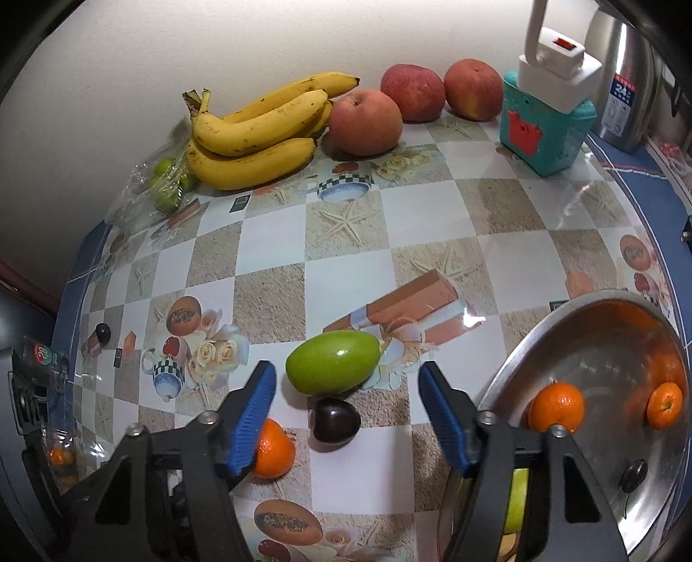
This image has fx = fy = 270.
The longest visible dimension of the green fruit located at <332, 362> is 55 millimetres.
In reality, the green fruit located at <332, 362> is 36 millimetres wide.
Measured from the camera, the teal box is 147 millimetres away.
